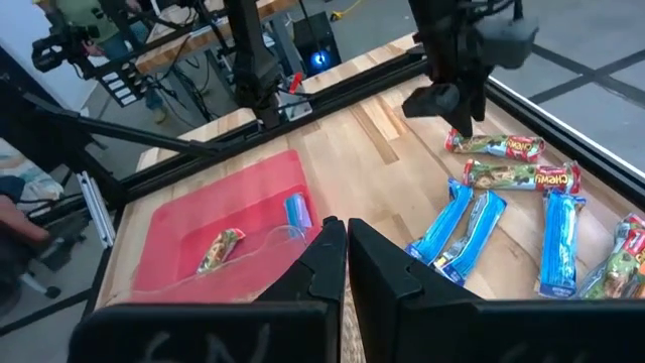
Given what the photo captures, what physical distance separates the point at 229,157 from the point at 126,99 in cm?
131.3

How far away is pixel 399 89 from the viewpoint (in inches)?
25.63

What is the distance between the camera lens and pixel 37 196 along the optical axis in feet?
8.66

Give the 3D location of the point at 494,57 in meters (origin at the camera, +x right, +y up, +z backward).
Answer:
(0.189, 0.131, -0.354)

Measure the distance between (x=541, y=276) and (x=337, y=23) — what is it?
11.187ft

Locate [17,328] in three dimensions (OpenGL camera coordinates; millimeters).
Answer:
(-1637, -809, -1764)

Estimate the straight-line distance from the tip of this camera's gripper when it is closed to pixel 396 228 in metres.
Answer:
0.34

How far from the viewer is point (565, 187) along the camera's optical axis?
0.38 meters

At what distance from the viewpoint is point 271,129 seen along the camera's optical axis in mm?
672

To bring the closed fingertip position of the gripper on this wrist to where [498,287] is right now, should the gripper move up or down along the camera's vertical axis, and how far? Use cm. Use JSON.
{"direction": "down", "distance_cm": 9.6}

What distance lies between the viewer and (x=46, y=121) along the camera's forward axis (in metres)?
0.55

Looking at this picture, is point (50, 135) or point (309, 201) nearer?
point (309, 201)

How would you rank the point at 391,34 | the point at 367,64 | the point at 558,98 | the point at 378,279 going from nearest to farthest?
the point at 378,279 → the point at 367,64 → the point at 558,98 → the point at 391,34

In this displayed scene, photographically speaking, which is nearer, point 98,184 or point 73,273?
point 98,184

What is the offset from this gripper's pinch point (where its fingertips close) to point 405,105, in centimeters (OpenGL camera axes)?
(8.5, 10.1, -25.9)

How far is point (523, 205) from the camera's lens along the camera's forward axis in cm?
39.5

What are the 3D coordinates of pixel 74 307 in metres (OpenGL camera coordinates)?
(-1.314, -0.685, -1.735)

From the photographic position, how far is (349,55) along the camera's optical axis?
2706mm

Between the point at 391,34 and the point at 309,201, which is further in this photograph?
the point at 391,34

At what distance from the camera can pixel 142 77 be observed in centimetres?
162.8

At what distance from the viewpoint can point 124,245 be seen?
59.7cm

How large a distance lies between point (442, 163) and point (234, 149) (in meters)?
0.40

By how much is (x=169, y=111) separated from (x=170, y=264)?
1.55 m

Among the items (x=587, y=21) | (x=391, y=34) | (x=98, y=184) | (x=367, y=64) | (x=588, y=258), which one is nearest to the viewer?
(x=588, y=258)

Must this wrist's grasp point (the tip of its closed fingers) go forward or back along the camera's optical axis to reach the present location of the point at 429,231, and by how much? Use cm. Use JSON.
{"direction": "forward", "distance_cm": 27.9}

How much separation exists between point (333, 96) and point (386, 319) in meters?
0.66

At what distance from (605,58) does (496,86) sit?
175.1 centimetres
